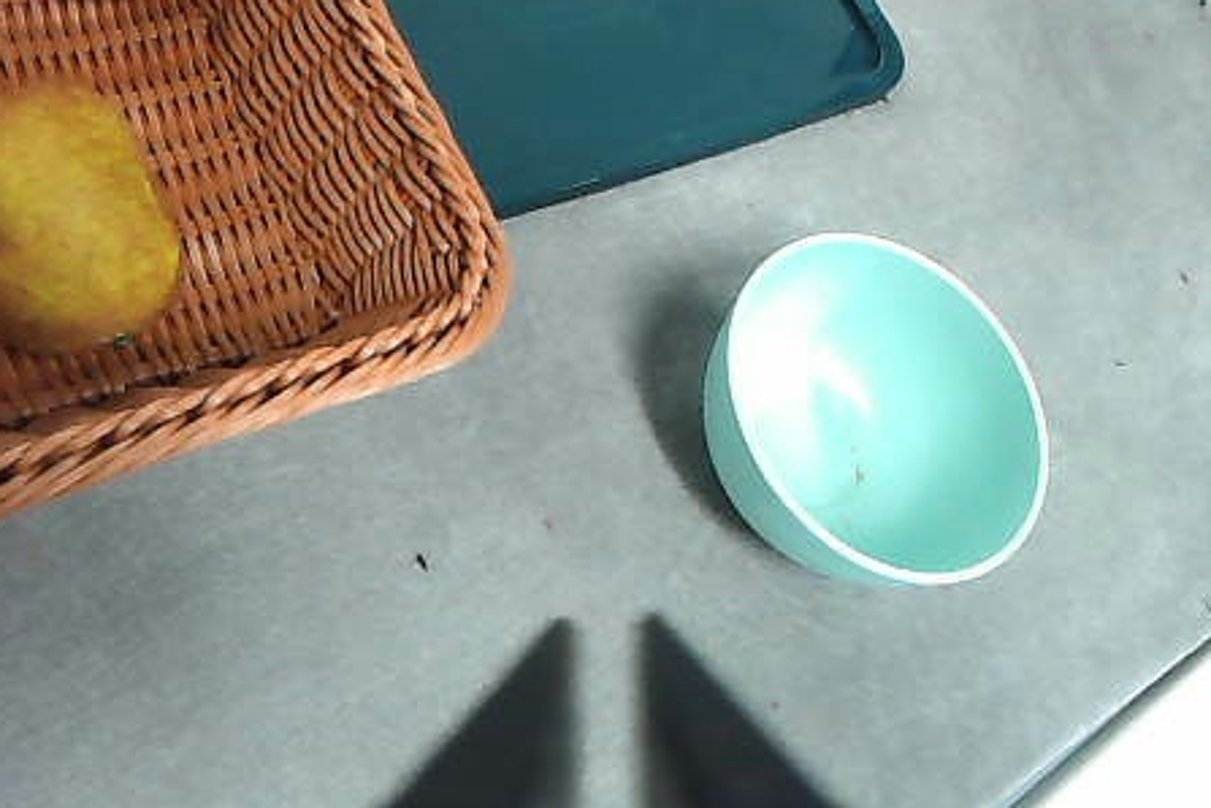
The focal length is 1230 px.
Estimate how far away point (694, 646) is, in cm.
38.9
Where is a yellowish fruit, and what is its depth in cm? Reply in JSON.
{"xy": [52, 215], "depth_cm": 30.6}
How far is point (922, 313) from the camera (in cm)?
43.5
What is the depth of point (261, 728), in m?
0.327
